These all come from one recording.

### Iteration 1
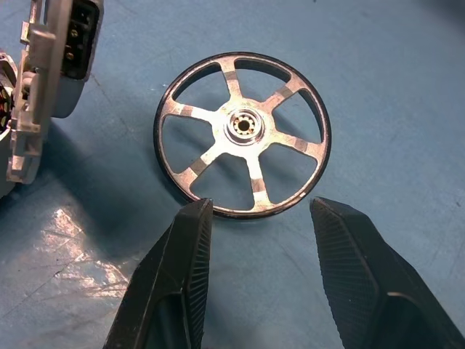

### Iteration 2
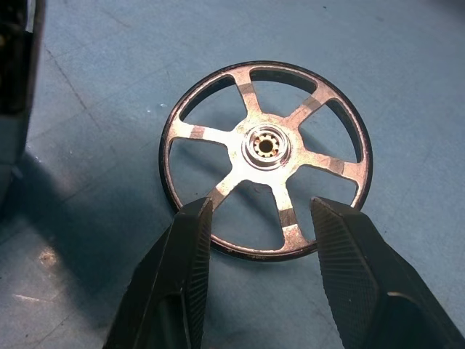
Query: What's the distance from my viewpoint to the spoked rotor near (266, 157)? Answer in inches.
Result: 4.4
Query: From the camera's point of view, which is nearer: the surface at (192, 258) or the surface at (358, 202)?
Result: surface at (192, 258)
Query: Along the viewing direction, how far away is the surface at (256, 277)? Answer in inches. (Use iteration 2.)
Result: 4.8
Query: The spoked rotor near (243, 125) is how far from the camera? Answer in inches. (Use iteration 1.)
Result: 5.6

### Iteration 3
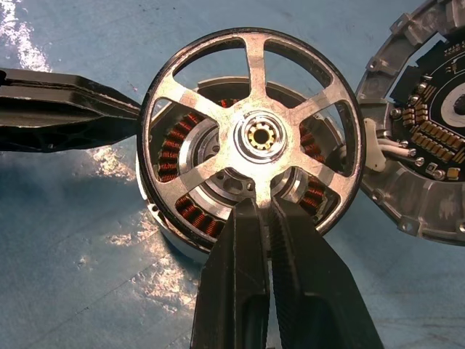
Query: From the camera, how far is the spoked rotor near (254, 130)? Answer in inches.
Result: 3.8

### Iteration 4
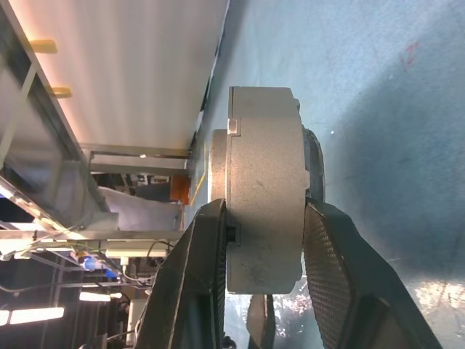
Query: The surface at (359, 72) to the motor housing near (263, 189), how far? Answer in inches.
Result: 5.0
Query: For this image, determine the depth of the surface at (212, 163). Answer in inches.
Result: 4.0

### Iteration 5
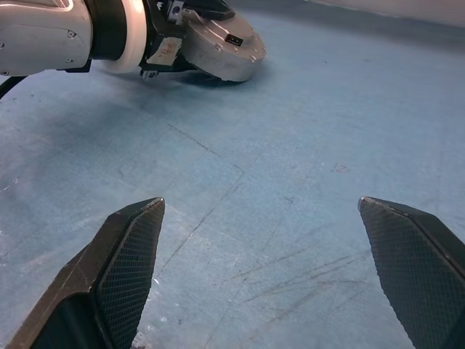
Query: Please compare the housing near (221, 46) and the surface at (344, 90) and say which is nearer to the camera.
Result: housing near (221, 46)
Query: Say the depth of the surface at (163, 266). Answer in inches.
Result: 6.0
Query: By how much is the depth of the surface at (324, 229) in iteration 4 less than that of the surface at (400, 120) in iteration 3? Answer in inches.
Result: 1.7
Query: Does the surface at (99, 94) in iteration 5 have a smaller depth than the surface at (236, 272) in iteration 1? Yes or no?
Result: no
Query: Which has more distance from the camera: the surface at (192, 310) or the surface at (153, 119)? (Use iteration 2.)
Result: surface at (153, 119)
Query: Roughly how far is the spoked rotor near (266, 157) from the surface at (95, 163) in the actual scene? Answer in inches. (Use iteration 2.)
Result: 3.2
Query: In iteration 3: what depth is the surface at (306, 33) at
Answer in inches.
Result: 9.7
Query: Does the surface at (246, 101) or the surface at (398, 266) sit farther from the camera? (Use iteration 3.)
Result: surface at (398, 266)
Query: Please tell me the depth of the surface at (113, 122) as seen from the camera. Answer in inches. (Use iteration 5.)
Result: 9.8
